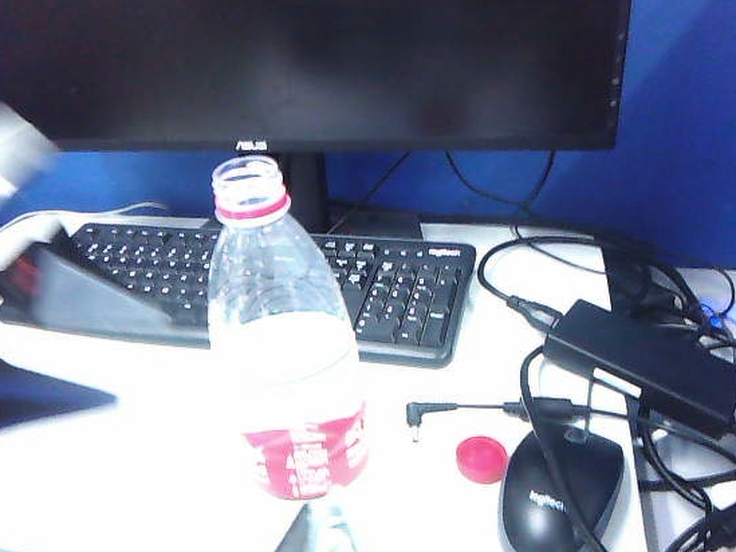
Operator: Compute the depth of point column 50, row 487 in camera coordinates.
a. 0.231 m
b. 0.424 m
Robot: b
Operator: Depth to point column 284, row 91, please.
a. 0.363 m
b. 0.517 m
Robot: b
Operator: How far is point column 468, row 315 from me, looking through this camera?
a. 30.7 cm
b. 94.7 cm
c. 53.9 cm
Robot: c
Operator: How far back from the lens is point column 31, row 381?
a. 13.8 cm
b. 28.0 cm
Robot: b
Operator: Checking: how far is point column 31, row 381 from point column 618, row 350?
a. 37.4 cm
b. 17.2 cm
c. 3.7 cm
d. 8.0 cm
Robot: a
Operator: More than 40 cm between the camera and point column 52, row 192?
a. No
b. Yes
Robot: b
